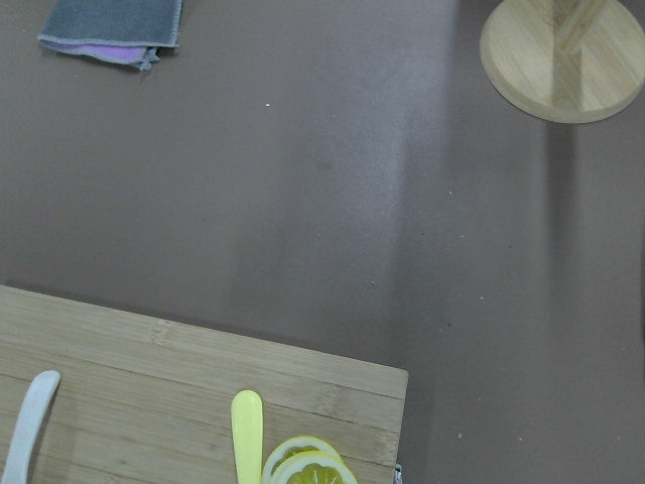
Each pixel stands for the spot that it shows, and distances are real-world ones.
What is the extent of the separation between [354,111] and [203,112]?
13.8cm

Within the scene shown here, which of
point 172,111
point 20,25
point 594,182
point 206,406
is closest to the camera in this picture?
point 206,406

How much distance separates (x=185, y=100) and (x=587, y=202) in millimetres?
363

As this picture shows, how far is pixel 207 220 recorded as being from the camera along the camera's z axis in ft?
1.295

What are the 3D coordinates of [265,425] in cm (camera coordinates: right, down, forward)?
(-4.1, 12.9, 32.5)

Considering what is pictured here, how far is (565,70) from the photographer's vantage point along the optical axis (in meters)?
0.414

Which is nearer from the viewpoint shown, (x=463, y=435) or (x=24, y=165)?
(x=463, y=435)

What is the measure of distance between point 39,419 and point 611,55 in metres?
0.546

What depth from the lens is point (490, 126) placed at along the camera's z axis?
1.353 feet

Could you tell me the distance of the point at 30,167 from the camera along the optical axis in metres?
0.416

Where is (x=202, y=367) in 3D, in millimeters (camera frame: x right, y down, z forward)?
(-89, 93, 340)

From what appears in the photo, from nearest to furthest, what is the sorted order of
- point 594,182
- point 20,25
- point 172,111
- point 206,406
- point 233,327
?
point 206,406 < point 233,327 < point 594,182 < point 172,111 < point 20,25

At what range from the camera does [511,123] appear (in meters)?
0.413

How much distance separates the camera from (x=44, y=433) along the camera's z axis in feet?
1.082

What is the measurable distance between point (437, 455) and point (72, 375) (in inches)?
10.69

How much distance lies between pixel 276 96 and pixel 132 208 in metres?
0.163

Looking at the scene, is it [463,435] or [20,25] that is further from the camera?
[20,25]

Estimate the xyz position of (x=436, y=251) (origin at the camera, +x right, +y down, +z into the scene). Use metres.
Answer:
(0.092, 0.009, 0.379)

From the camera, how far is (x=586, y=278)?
0.367 m

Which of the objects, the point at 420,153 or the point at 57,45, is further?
the point at 57,45

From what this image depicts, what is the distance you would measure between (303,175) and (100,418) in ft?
0.797

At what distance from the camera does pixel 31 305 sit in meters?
0.360

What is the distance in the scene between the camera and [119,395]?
1.101 ft
